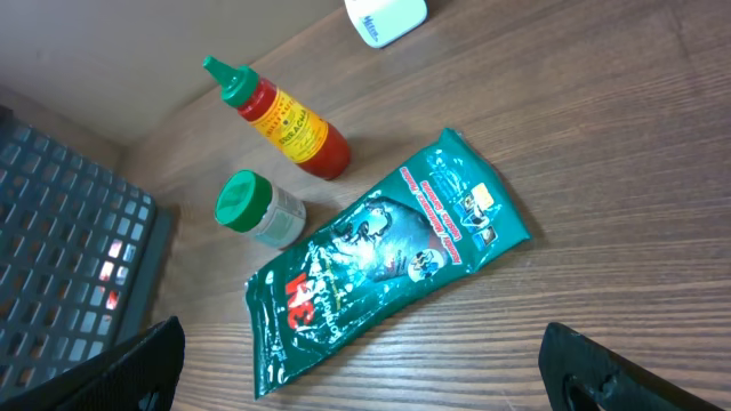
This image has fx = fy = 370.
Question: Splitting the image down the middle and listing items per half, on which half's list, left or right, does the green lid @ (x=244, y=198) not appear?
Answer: Right.

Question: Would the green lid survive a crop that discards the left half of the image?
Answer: No.

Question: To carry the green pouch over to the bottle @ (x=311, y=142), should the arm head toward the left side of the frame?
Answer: Yes.

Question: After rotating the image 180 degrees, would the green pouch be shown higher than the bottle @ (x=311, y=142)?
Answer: Yes.

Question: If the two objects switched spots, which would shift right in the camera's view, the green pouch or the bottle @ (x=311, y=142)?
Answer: The bottle.

